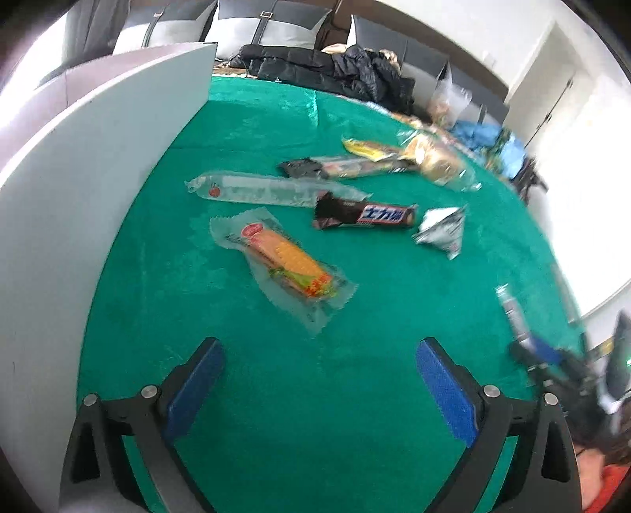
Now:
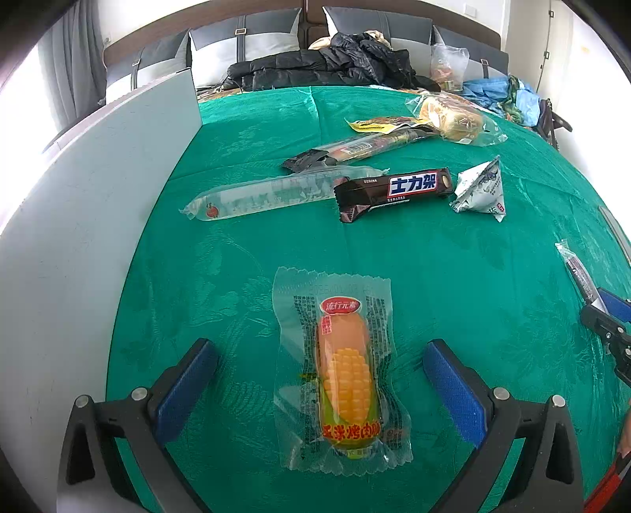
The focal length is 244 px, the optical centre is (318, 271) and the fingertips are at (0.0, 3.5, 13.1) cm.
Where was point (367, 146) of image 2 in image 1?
[357, 167]
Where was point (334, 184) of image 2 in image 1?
[317, 197]
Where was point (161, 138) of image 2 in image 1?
[173, 105]
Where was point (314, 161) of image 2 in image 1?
[309, 171]
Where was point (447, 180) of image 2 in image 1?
[411, 218]
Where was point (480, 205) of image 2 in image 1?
[438, 242]
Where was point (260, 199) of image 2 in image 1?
[258, 193]
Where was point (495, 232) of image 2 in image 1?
[446, 266]
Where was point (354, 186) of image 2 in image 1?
[335, 203]
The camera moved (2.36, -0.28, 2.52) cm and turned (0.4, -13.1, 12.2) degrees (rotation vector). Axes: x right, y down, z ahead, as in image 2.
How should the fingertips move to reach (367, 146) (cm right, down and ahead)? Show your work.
Match in image 1: (357, 167)
Lens distortion: too large to triangulate
Estimated depth ≈ 20.5 cm
Right of the camera ≈ 4.7 cm
Down from the camera ≈ -11.8 cm
From the fingertips = (right, down, depth) − fingertips = (4.7, -11.8, 20.5) − (0.0, 3.5, 13.1) = (4.7, -15.3, 7.4) cm
Would closing now pinch that exact spot? no
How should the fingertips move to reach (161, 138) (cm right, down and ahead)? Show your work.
Match in image 1: (173, 105)
Lens distortion: too large to triangulate
Estimated depth ≈ 18.8 cm
Right of the camera ≈ -16.5 cm
Down from the camera ≈ -14.0 cm
From the fingertips = (right, down, depth) − fingertips = (-16.5, -14.0, 18.8) − (0.0, 3.5, 13.1) = (-16.5, -17.5, 5.7) cm
Would closing now pinch that exact spot? no
